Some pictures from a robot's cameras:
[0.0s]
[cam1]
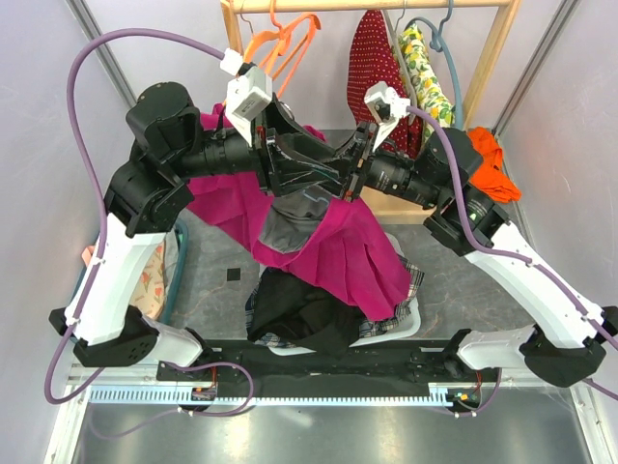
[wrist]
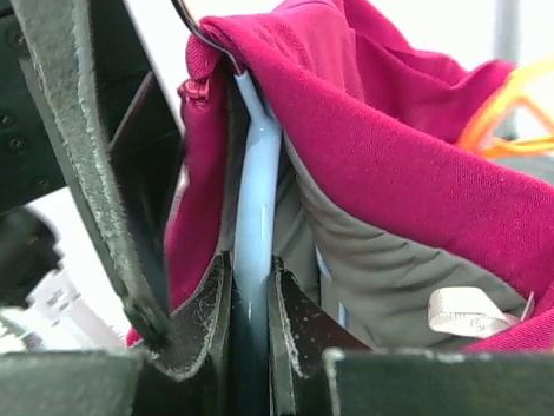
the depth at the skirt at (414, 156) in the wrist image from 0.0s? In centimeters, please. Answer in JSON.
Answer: {"answer_cm": 13.6}
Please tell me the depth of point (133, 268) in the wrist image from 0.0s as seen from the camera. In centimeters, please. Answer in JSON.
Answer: {"answer_cm": 8.5}
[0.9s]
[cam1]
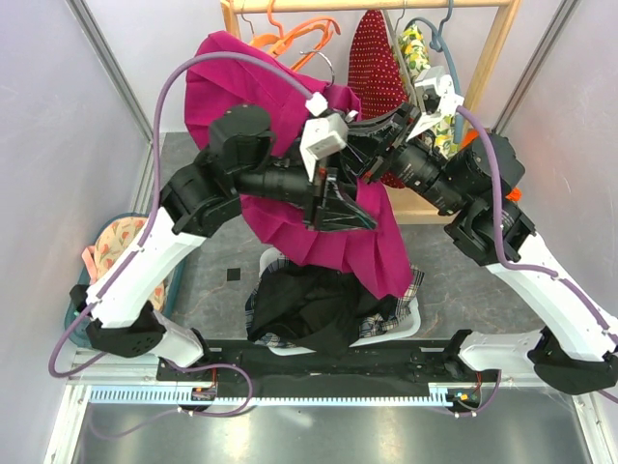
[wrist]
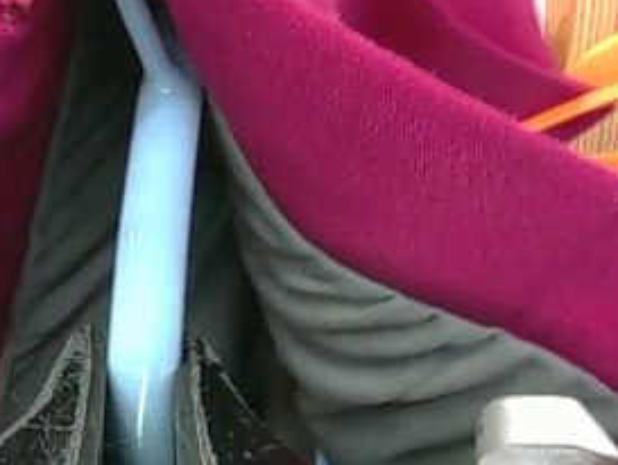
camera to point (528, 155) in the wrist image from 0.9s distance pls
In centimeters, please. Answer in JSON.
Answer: {"answer_cm": 15.6}
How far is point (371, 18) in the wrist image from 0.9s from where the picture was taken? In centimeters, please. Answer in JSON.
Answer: {"answer_cm": 24.8}
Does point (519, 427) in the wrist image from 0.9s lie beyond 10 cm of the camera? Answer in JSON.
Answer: {"answer": true}
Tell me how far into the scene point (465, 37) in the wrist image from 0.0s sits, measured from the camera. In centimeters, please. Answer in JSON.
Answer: {"answer_cm": 81.5}
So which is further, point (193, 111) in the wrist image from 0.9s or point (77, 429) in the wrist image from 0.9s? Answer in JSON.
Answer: {"answer": "point (193, 111) in the wrist image from 0.9s"}
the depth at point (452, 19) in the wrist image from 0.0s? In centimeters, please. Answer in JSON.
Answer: {"answer_cm": 78.6}
